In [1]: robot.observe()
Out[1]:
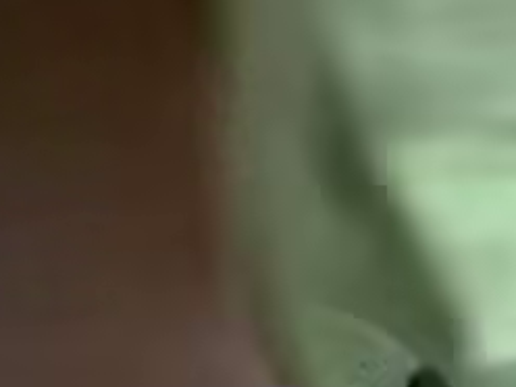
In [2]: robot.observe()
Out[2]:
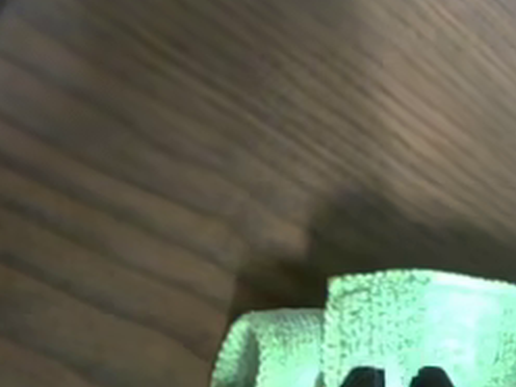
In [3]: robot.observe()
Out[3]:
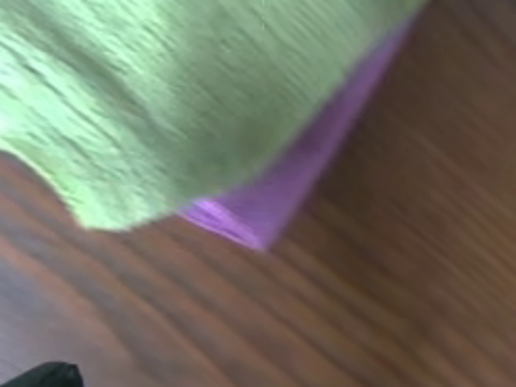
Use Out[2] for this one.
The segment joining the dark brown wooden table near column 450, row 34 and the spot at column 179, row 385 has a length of 14.9 cm.
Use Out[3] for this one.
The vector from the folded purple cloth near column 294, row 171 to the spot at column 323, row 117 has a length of 2.3 cm.
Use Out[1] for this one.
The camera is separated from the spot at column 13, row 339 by 16.7 cm.
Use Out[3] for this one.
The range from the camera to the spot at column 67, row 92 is 20.6 cm.
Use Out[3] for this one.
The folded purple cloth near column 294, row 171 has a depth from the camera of 25.6 cm.
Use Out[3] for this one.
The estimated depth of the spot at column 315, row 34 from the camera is 22.2 cm.
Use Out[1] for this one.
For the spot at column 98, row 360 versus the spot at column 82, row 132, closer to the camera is the spot at column 82, row 132.
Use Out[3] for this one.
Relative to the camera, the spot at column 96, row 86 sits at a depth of 20.7 cm.
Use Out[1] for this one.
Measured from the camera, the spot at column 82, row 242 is 16.8 cm away.
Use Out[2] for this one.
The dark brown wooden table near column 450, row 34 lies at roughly 23.8 cm from the camera.
